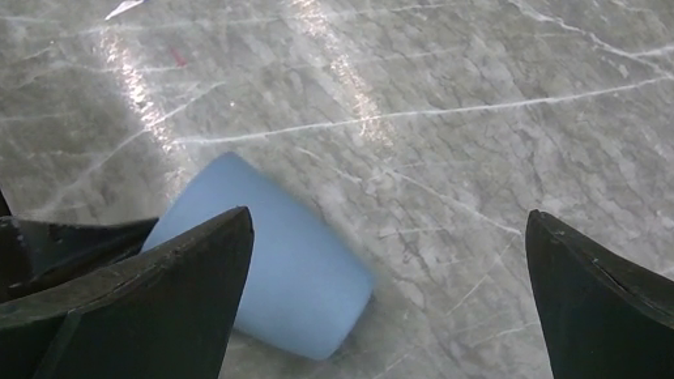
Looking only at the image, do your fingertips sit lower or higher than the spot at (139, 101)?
Lower
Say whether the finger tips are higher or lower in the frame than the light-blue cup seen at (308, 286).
Higher
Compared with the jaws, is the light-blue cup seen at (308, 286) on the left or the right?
Left
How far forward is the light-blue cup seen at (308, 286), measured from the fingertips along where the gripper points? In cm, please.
About 3.1 centimeters
